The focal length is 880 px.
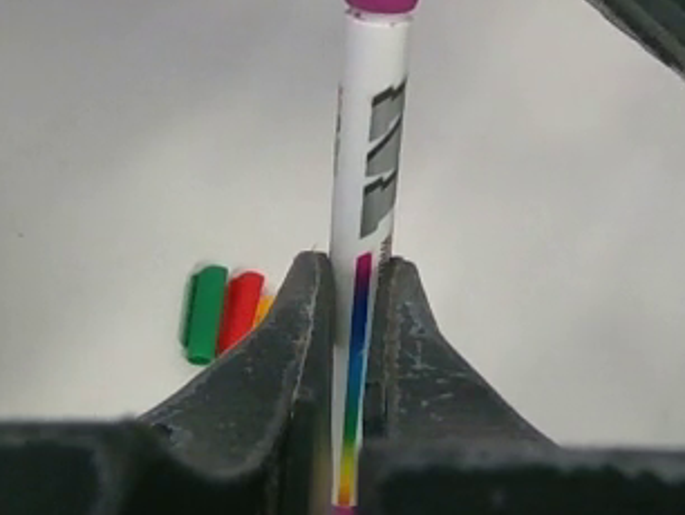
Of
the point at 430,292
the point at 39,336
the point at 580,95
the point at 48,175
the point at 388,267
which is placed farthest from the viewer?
the point at 580,95

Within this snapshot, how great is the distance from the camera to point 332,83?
464mm

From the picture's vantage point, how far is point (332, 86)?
463mm

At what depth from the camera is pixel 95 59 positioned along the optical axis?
0.40 metres

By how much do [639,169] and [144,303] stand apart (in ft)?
1.13

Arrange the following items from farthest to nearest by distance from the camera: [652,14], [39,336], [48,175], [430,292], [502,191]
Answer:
[502,191], [430,292], [48,175], [39,336], [652,14]

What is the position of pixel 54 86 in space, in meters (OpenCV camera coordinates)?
(-0.125, -0.075, 0.385)

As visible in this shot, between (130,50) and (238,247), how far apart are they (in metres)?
0.11

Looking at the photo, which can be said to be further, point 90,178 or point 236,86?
point 236,86

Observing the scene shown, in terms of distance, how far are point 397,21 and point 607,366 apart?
0.38 meters

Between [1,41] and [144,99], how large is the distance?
0.213 ft

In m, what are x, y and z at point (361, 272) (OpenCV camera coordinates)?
(0.003, 0.002, 0.143)

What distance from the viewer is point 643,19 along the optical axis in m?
0.13

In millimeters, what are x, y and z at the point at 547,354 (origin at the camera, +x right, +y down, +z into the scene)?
(105, 49, 450)

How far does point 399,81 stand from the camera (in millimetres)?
130

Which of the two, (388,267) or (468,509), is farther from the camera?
(388,267)

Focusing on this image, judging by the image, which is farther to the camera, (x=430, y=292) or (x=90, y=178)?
(x=430, y=292)

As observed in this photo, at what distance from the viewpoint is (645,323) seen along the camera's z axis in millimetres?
496

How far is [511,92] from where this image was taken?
532mm

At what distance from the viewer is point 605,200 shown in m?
0.53

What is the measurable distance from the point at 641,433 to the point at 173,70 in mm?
300

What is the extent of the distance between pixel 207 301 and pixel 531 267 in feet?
0.62

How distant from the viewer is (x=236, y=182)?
407 mm
